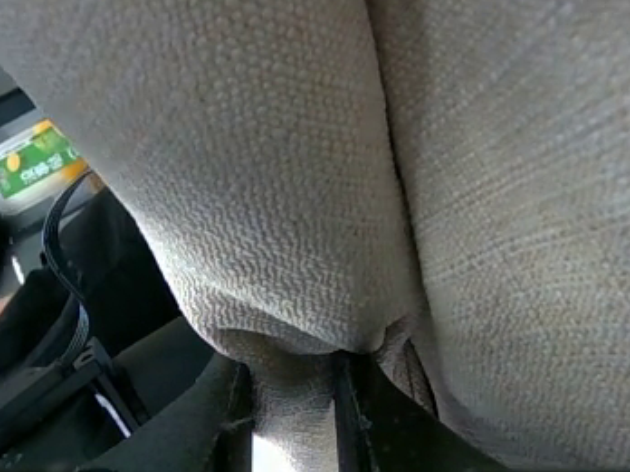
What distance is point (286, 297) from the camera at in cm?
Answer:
Around 11.7 centimeters.
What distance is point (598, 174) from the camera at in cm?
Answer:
Around 8.4 centimeters.
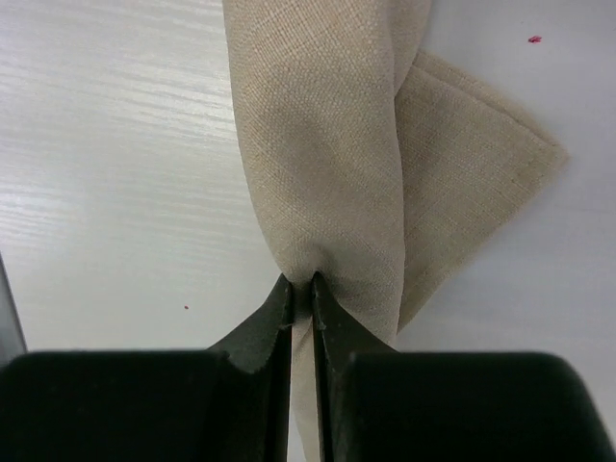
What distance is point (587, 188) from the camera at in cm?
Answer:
Around 14.2 centimeters.
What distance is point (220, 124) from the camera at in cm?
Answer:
Around 14.1 centimeters.
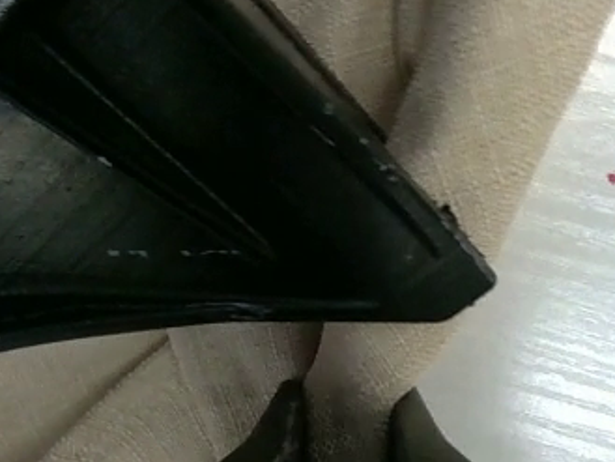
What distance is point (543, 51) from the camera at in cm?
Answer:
Around 12.7 centimeters.
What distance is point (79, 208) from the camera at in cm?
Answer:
Around 9.6 centimeters.
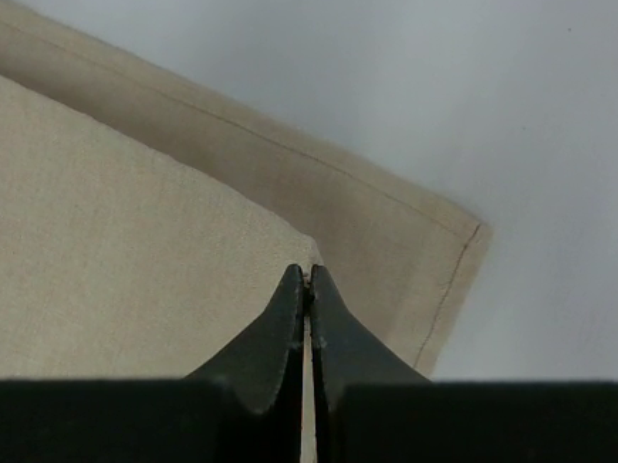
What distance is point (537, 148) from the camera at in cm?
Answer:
Around 27.5 centimeters.
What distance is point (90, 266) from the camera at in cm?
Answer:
Around 25.9 centimeters.
